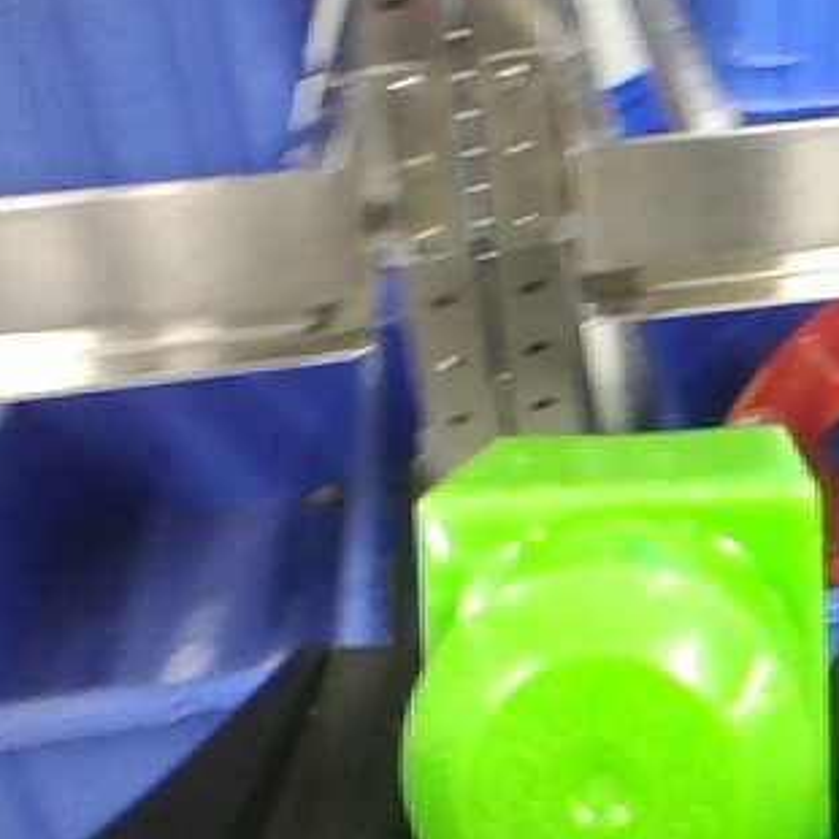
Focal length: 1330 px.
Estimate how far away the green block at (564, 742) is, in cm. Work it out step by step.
Actual size ≈ 3.1 cm
Endpoints: (404, 742), (829, 742)
Apparent size = 829 − 404 = 425 px
Distance from the camera = focal length × actual size ÷ apparent size = 1330 × 3.1 ÷ 425 = 9.7 cm
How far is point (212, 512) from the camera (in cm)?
136.1
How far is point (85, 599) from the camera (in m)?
1.257
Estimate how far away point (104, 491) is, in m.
1.327
